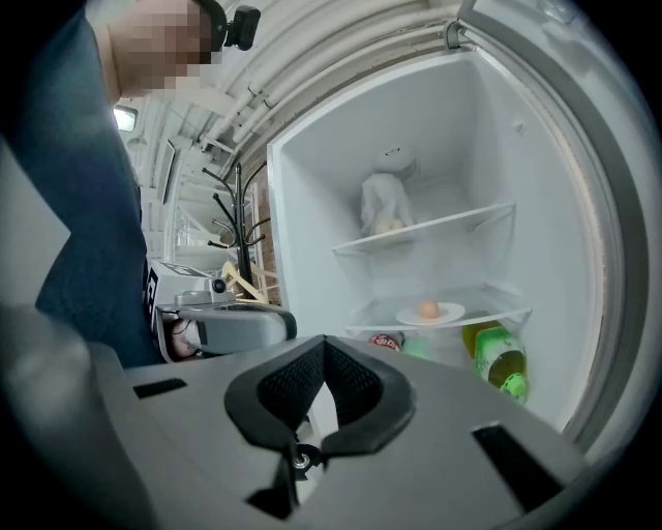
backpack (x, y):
not visible
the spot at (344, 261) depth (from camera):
43.9 cm
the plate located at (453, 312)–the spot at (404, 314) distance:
10.9 cm
